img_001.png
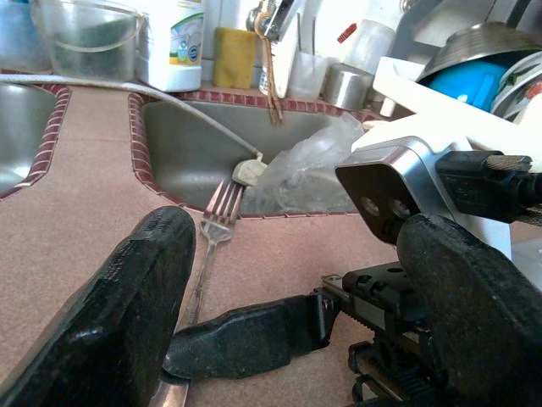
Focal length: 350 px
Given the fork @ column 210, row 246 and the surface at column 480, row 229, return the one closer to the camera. The surface at column 480, row 229.
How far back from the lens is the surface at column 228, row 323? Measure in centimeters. 14 centimetres.
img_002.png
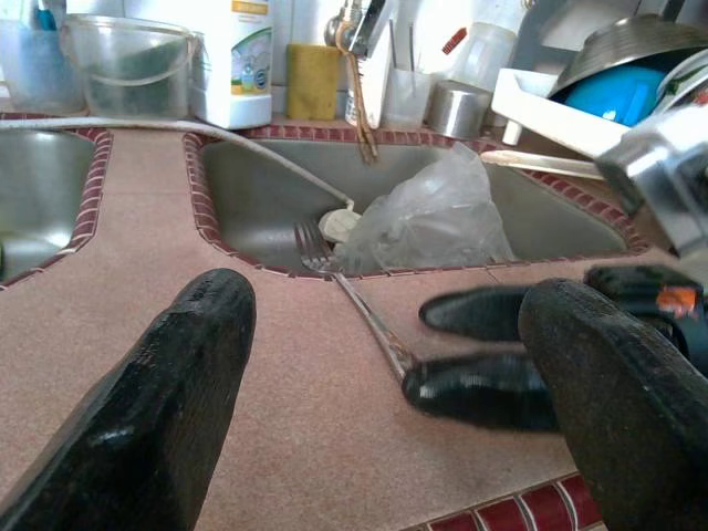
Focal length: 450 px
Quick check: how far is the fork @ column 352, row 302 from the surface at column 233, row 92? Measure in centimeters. 33 centimetres.
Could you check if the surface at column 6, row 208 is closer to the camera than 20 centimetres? Nope.
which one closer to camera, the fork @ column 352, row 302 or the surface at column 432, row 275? The fork @ column 352, row 302.
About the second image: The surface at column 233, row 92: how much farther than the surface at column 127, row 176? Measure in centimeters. 12 centimetres.
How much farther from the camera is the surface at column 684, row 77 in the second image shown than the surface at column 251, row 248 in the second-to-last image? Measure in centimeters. 28 centimetres.
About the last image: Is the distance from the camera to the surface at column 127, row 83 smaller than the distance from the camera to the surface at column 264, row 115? Yep.
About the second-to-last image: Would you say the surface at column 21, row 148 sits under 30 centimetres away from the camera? Nope.
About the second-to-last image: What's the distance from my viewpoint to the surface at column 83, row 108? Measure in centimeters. 37 centimetres.
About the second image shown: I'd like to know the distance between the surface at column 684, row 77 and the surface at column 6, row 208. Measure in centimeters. 75 centimetres.
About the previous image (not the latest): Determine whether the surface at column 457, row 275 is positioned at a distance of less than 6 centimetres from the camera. Nope.
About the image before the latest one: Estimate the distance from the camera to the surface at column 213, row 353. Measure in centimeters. 14 centimetres.
